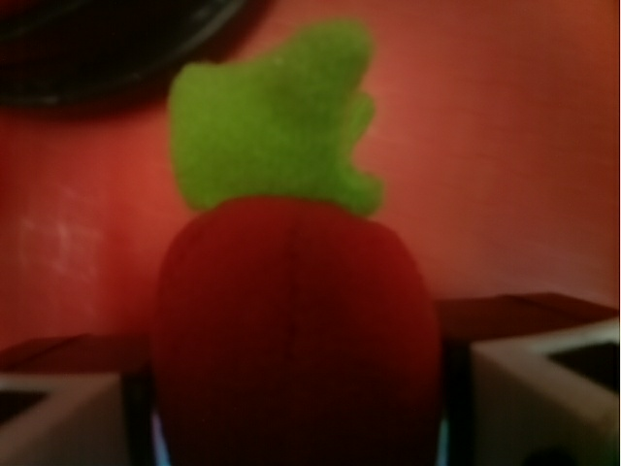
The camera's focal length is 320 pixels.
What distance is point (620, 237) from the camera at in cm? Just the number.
8.7

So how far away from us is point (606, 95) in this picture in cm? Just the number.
8.2

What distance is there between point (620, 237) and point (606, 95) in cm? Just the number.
4.3

